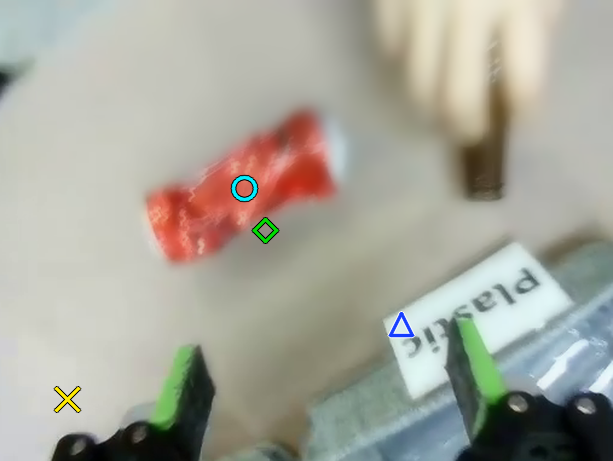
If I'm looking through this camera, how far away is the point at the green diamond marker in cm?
30.0 cm.

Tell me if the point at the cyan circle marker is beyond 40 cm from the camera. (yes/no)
No.

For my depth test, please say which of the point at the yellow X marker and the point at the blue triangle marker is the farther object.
The point at the yellow X marker.

